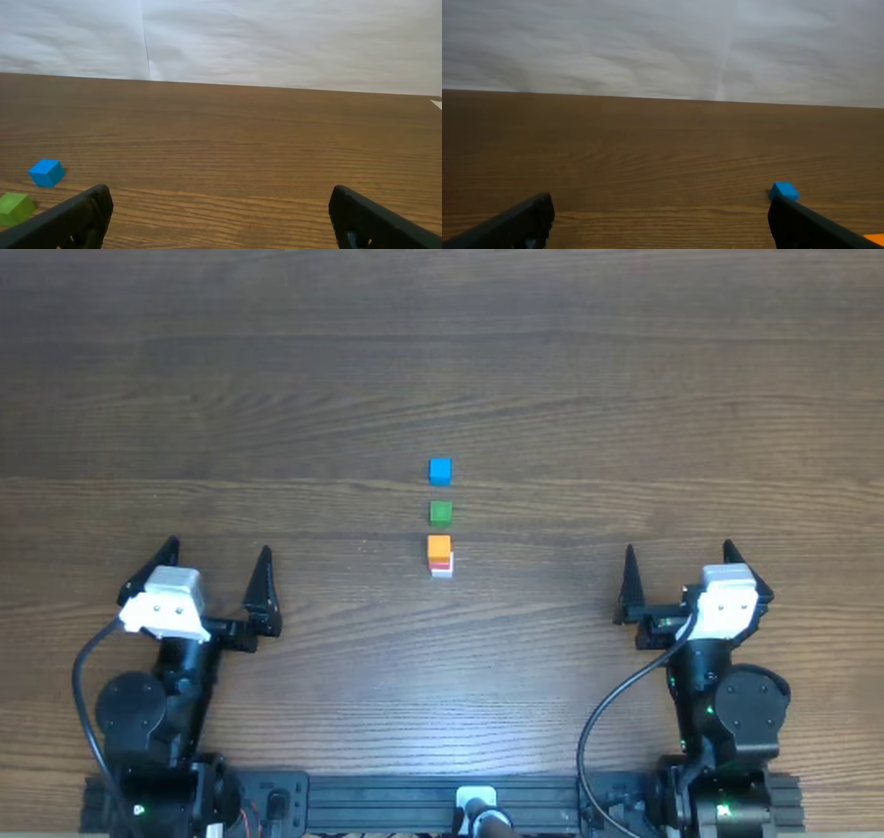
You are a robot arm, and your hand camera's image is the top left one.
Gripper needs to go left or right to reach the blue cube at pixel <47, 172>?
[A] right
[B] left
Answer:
[B] left
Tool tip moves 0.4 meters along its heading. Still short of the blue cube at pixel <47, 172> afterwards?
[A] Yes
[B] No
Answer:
[B] No
